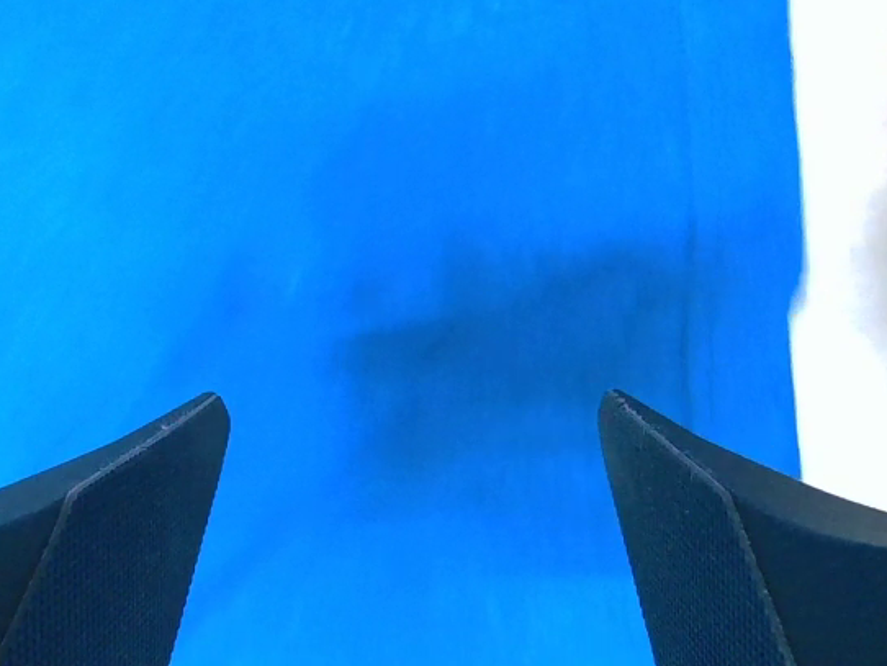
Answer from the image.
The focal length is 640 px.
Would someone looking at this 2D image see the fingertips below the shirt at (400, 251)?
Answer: Yes
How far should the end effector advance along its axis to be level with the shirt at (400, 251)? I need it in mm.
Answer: About 51 mm
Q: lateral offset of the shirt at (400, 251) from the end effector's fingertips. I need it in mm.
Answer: Left by 3 mm
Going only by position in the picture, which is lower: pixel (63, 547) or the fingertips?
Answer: Pixel (63, 547)
